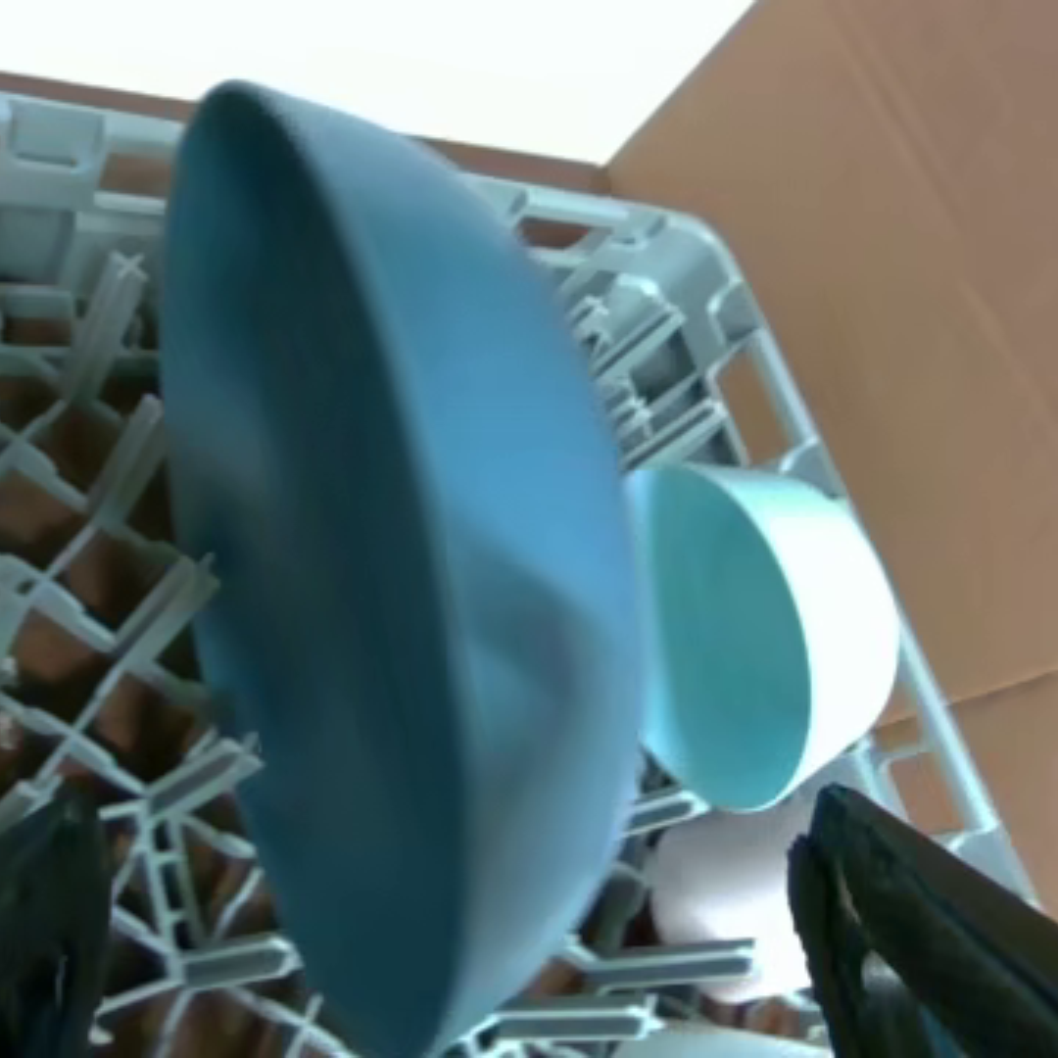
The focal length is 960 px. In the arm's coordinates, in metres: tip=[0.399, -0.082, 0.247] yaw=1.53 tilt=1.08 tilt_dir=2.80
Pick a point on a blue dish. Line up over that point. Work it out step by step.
Blue dish: at (398, 489)
Going straight down, the gripper lands at: (24, 1034)
Gap right in the picture ≈ 0.002 m
Gap up in the picture ≈ 0.057 m
Picture right, in the arm's axes = (cos(yaw), sin(yaw)) = (cos(1.53), sin(1.53)) = (0.041, 0.999)
Picture up, in the arm's axes = (-sin(yaw), cos(yaw)) = (-0.999, 0.041)
Move = gap right × picture right + gap up × picture up = 0.002 × (0.041, 0.999) + 0.057 × (-0.999, 0.041) = (-0.057, 0.004) m
Goal = tip + move = (0.399, -0.082) + (-0.057, 0.004) = (0.342, -0.078) m
Distance to move = √((-0.057)² + 0.004²) = 0.057 m
Lined up to begin with (within 0.02 m)? 0.057 ≥ 0.02, so no
